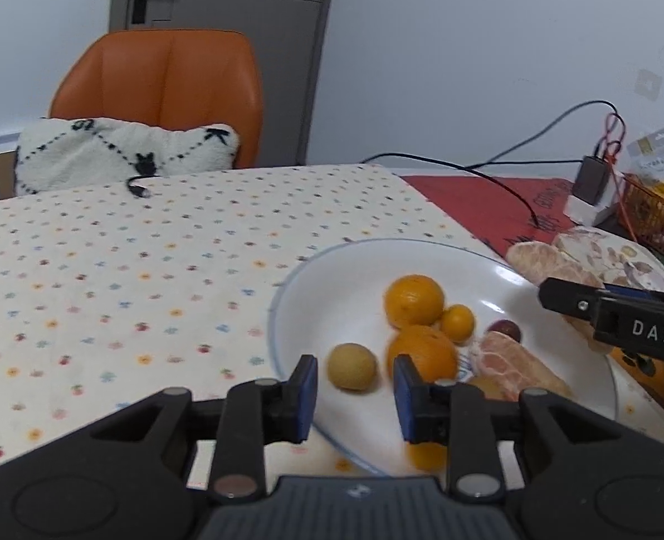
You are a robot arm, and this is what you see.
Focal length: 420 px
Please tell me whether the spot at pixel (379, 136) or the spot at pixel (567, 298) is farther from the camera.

The spot at pixel (379, 136).

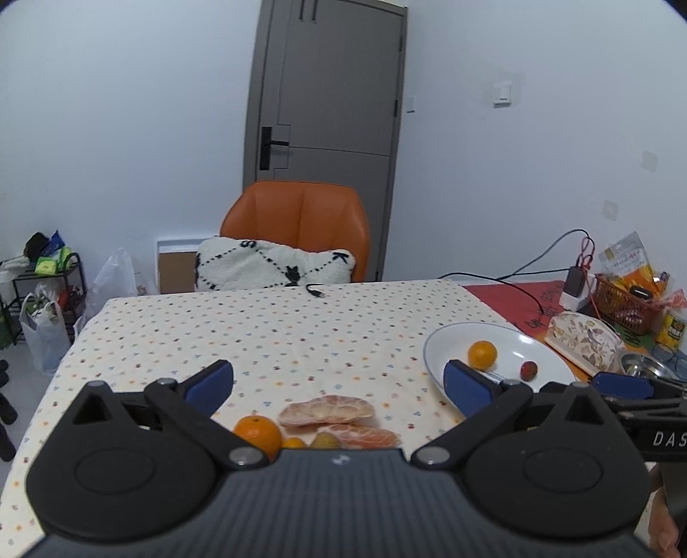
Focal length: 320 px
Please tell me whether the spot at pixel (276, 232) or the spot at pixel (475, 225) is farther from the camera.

The spot at pixel (475, 225).

